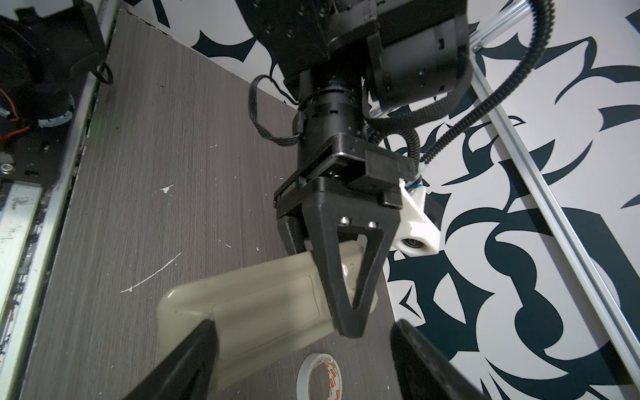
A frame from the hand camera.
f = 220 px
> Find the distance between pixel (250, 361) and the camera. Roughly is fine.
Approximately 11 cm.
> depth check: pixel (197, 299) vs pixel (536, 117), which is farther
Pixel (536, 117).
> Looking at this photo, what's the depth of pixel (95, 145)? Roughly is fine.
Approximately 31 cm.
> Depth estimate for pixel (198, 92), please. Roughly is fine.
Approximately 46 cm.
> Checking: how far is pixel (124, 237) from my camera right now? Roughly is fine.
Approximately 30 cm.
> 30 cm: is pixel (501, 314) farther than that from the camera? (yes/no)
Yes.
